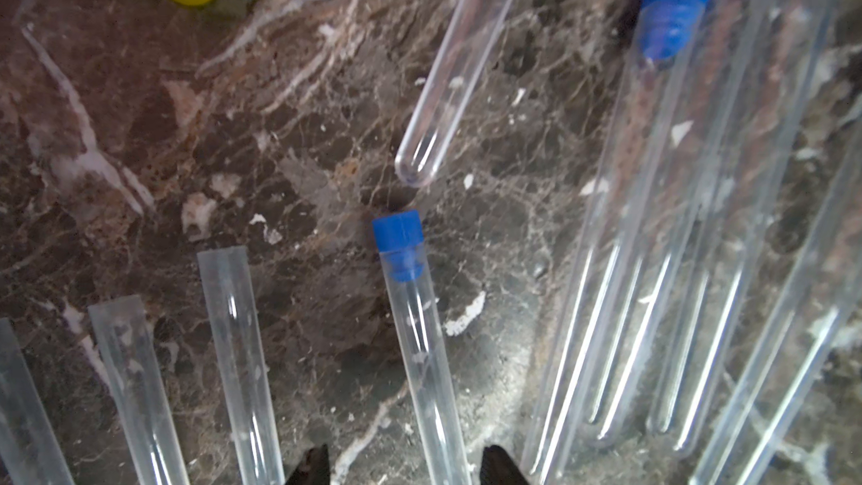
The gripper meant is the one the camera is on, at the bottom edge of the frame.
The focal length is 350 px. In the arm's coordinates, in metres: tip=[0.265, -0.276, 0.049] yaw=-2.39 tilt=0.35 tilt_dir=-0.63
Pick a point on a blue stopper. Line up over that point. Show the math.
Blue stopper: at (398, 244)
Where the gripper would land: (406, 398)
Offset right in the image ≈ -0.002 m
Offset up in the image ≈ 0.054 m
Image right, in the arm's axes = (cos(yaw), sin(yaw)) = (cos(-2.39), sin(-2.39)) = (-0.731, -0.683)
Image up, in the arm's axes = (-sin(yaw), cos(yaw)) = (0.683, -0.731)
Move = offset right * image right + offset up * image up = -0.002 * (-0.731, -0.683) + 0.054 * (0.683, -0.731) = (0.038, -0.038) m
Goal = tip + move = (0.265, -0.276) + (0.038, -0.038) = (0.303, -0.314) m
Length of the move = sqrt(0.038^2 + (-0.038)^2) = 0.054 m
Lined up before the move (within 0.02 m)? 0.054 >= 0.02, so no
